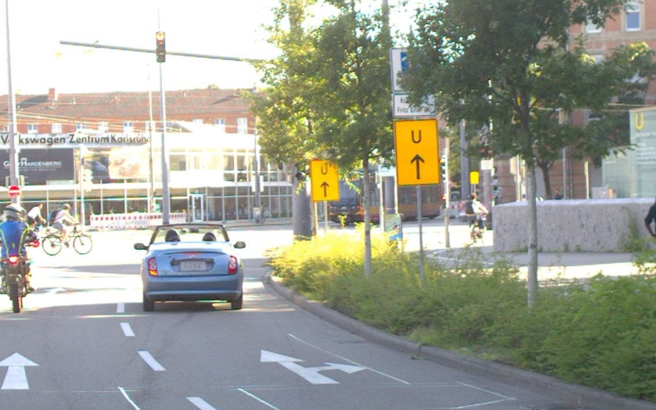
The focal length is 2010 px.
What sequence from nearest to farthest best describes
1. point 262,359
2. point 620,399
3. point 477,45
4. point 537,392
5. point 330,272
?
1. point 620,399
2. point 537,392
3. point 477,45
4. point 262,359
5. point 330,272

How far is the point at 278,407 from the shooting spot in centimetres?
1653

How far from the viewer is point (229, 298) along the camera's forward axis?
32309 millimetres

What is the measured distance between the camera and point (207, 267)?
1256 inches

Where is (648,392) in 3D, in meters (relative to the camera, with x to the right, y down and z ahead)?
(2.45, 1.43, 15.44)

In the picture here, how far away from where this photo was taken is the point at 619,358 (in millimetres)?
16340

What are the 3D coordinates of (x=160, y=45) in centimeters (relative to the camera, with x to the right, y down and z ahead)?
(-431, -407, 5177)

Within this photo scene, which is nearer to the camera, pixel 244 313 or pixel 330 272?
pixel 244 313

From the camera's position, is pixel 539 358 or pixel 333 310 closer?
pixel 539 358

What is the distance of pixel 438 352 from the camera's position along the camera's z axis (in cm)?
2226

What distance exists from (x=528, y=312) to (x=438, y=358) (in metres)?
2.59

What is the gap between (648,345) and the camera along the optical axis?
15.7 m

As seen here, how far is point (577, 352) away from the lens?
1736 cm

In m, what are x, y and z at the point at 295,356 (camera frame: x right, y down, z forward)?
(-0.37, 1.69, 22.46)

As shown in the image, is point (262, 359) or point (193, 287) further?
point (193, 287)

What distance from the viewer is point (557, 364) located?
736 inches

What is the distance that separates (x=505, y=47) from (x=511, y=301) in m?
3.04

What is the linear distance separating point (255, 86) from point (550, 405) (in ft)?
94.9

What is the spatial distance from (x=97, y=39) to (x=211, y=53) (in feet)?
9.82

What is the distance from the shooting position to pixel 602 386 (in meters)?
16.8

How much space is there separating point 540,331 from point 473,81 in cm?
276

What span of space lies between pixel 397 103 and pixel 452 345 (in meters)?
11.0

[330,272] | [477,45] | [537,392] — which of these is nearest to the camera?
[537,392]
